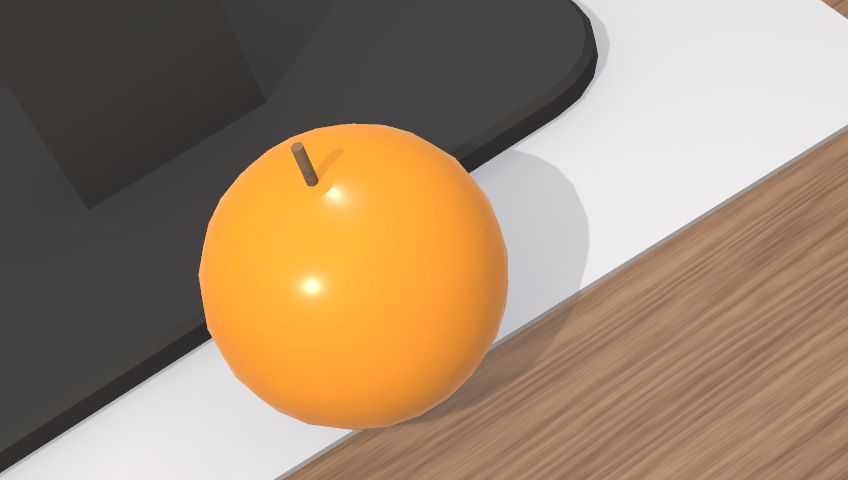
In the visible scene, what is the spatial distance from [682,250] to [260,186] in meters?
0.102

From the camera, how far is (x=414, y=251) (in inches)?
10.09

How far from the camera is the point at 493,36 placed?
0.355 meters

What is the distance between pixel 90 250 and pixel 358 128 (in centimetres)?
9.8

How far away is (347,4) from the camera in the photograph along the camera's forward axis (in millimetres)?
378

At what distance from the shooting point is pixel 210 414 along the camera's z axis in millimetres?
309

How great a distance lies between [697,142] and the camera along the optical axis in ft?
1.073

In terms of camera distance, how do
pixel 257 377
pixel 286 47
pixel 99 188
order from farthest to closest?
1. pixel 286 47
2. pixel 99 188
3. pixel 257 377

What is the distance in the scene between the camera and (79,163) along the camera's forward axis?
33.9 cm

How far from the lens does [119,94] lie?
334 millimetres

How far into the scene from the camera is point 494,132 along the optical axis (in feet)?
1.094

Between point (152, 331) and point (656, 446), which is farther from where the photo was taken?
point (152, 331)

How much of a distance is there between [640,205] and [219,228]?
105 mm

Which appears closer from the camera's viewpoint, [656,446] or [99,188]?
[656,446]

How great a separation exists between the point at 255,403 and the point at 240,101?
8.9cm

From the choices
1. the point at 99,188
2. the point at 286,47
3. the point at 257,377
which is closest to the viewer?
the point at 257,377

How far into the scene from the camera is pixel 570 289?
0.307 meters

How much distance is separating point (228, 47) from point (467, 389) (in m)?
0.111

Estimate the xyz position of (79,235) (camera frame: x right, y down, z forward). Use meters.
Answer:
(-0.089, -0.001, 0.344)

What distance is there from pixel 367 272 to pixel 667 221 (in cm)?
9.1

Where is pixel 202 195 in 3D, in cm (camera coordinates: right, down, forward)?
(-5.7, -1.1, 34.3)

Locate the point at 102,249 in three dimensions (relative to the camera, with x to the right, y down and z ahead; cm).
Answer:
(-8.2, 0.2, 33.9)

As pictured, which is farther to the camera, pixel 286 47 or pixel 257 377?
pixel 286 47
